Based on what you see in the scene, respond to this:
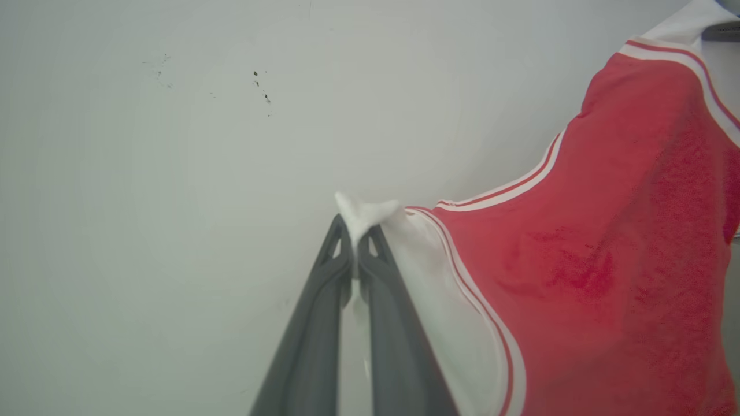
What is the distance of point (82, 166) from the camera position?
0.298m

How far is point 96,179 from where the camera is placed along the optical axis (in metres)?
0.303

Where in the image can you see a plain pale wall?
(145, 173)

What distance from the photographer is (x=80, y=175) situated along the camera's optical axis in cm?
29.8

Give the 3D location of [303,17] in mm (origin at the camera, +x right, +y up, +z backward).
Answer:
(-82, 225, -344)

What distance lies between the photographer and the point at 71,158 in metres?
0.293

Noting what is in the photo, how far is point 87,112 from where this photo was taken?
295 millimetres

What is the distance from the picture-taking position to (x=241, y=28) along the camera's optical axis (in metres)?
0.326

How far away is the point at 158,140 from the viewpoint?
0.321m

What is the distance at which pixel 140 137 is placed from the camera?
315 millimetres
